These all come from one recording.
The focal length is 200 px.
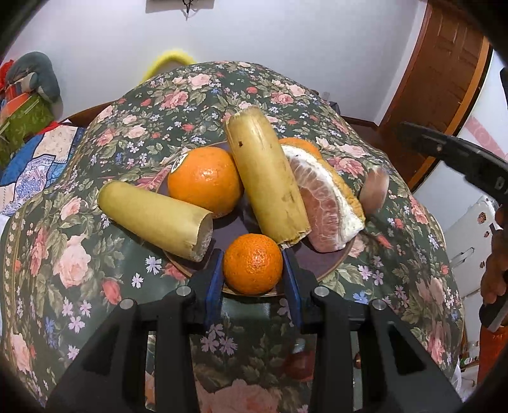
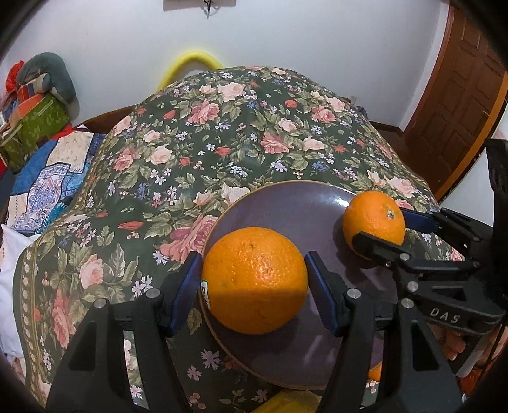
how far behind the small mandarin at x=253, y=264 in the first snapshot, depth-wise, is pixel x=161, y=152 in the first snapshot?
16.9cm, approximately.
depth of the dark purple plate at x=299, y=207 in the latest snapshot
18.9cm or so.
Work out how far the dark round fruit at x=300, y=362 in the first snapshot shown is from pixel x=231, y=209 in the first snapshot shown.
~13.3cm
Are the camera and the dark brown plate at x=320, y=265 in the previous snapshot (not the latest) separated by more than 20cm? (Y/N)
N
